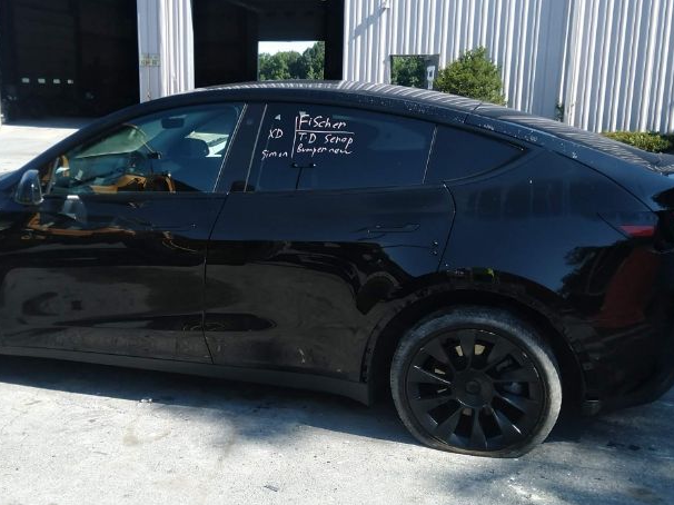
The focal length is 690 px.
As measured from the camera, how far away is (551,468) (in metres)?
3.23

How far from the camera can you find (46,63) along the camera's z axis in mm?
26693

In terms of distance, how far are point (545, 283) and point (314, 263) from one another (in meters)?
1.02

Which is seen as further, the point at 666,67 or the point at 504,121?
the point at 666,67

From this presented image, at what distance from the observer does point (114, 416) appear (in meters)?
3.55

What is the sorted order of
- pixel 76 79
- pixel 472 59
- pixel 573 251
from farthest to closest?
1. pixel 76 79
2. pixel 472 59
3. pixel 573 251

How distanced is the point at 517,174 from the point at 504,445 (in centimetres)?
125

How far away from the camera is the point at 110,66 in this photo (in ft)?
104

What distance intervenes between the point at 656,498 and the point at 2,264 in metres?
3.34

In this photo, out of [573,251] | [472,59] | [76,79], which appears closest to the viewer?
[573,251]

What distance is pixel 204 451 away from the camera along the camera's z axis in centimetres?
326

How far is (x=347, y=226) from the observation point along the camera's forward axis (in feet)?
10.5

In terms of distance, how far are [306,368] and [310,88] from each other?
141 cm

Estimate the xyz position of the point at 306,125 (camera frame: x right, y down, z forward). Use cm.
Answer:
(-15, -63, 338)

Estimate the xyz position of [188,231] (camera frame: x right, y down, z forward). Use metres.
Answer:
(-0.74, -0.10, 3.35)

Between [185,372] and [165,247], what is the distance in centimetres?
69

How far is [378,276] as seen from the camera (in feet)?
10.4

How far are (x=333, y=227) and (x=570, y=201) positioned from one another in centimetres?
105

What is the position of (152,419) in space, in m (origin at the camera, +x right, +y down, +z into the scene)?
(-0.96, 0.87, 3.53)

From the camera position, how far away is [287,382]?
3452 millimetres

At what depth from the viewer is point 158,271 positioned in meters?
3.41

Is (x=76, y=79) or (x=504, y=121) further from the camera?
(x=76, y=79)
